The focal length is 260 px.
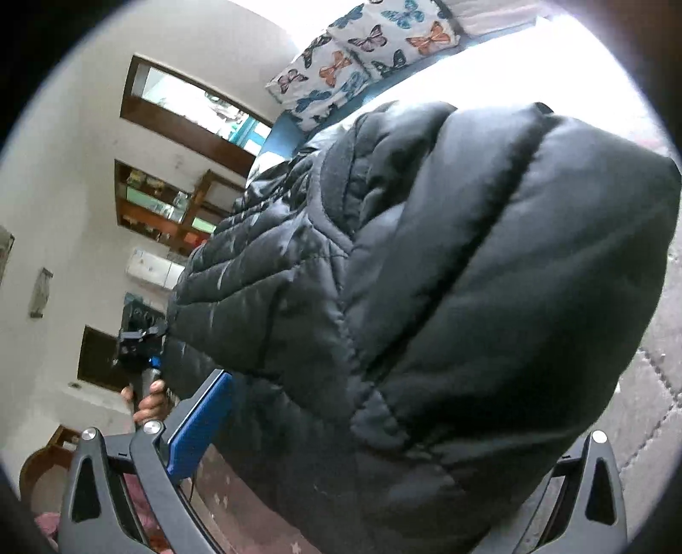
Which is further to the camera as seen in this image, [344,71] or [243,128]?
[243,128]

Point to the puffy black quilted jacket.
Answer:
[448,277]

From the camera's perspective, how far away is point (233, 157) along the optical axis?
6.277ft

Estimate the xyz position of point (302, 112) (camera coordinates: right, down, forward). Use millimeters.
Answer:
(-217, -1006, 1198)

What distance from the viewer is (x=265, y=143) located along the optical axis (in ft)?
3.94

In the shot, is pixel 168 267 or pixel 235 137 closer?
pixel 235 137

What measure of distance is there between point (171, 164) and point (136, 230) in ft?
5.24

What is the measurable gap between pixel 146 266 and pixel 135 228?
0.62 metres

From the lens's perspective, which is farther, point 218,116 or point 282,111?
point 218,116

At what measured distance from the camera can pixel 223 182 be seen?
207.5 cm

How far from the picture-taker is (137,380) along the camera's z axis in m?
0.26

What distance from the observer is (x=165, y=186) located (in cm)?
212.3

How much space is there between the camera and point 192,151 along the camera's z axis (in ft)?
5.60

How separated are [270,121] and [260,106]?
0.453 feet

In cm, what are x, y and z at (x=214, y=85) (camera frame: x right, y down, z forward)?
(-83.6, -136.9, 116.1)

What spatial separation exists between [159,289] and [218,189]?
5.793 feet

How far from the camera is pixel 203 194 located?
1.96 metres

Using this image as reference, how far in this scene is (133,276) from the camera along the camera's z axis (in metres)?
2.65
